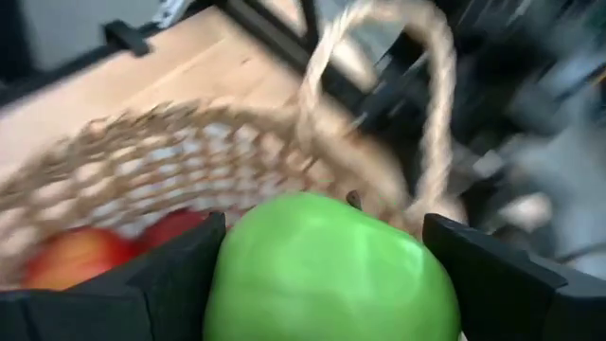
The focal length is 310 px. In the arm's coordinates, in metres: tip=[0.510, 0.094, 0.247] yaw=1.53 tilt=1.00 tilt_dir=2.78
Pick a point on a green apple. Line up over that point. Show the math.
Green apple: pixel (326, 275)
Where the gripper would land: (330, 224)
Error right in the image: about -0.015 m
Error up in the image: about -0.024 m
Image right, in the arm's axes = (cos(yaw), sin(yaw)) = (cos(1.53), sin(1.53)) = (0.041, 0.999)
Image up, in the arm's axes = (-sin(yaw), cos(yaw)) = (-0.999, 0.041)
Move = error right * image right + error up * image up = -0.015 * (0.041, 0.999) + (-0.024) * (-0.999, 0.041) = (0.023, -0.016) m
Goal = tip + move = (0.510, 0.094) + (0.023, -0.016) = (0.533, 0.078) m
Length of the move = sqrt(0.023^2 + (-0.016)^2) = 0.028 m
Lined up already (within 0.02 m)? 0.028 >= 0.02, so no
